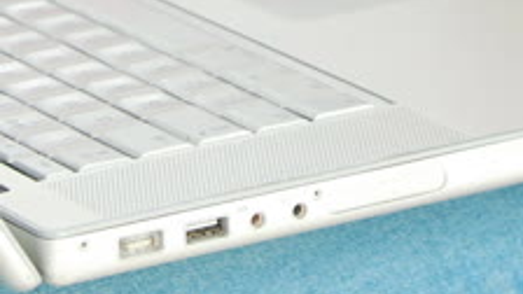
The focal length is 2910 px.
Q: What's the depth of the spot at (505, 113) in this frame? Round it.
A: That's 88 centimeters.
Q: Can you tell if the keyboard key seen at (134, 136) is more than 100 centimeters away from the camera? Answer yes or no.
A: no
Q: How far away does the spot at (353, 141) sit from the point where this was shot? Round it.
A: I'd estimate 86 centimeters.
